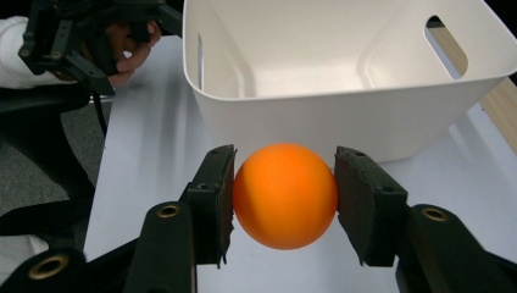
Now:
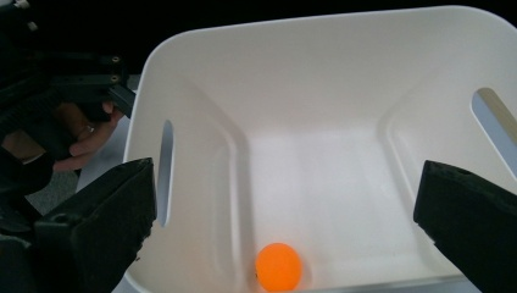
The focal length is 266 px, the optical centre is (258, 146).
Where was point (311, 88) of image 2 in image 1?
[305, 24]
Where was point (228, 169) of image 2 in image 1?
[238, 93]
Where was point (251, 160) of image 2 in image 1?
[256, 88]
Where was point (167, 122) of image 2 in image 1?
[198, 36]
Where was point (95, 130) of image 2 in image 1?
[135, 53]
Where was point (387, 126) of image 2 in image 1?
[364, 63]
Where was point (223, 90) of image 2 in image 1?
[237, 22]
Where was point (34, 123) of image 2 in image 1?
[95, 36]
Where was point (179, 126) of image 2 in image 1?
[206, 43]
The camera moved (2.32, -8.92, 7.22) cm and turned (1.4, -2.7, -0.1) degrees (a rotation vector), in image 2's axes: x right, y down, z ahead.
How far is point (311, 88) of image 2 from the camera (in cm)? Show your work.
Same point in image 1: (305, 24)
Lens distortion: small
Without the rotation = (305, 24) rotated by (-1.4, 2.7, 0.1) degrees = (318, 31)
Disparity in y = 31 - 88 = -57 px
Pixels from centre = 31 - 146 = -115 px
Depth = (focal length × move down - pixels from centre × move ahead) / disparity = (266 × (-8.92) - (-115) × 7.22) / (-57) = (-2372.72 - (-830.3)) / (-57) = -1542.42 / (-57) = 27.1 cm
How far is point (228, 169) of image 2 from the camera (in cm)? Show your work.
Same point in image 1: (238, 93)
Lens distortion: small
Without the rotation = (238, 93) rotated by (-1.4, 2.7, 0.1) degrees = (251, 100)
Disparity in y = 100 - 169 = -69 px
Pixels from centre = 100 - 146 = -46 px
Depth = (focal length × move down - pixels from centre × move ahead) / disparity = (266 × (-8.92) - (-46) × 7.22) / (-69) = (-2372.72 - (-332.12)) / (-69) = -2040.6 / (-69) = 29.6 cm
